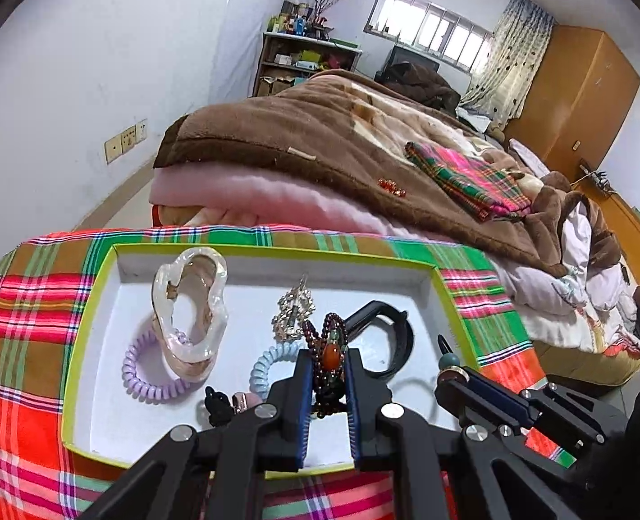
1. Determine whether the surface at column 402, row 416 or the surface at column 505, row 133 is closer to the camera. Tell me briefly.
It's the surface at column 402, row 416.
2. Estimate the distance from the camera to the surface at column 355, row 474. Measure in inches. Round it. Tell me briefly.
5 inches from the camera.
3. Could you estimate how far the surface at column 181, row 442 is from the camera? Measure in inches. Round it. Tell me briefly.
2 inches.
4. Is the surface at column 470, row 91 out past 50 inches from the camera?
yes
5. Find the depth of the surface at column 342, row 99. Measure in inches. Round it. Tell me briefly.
Maybe 25 inches.
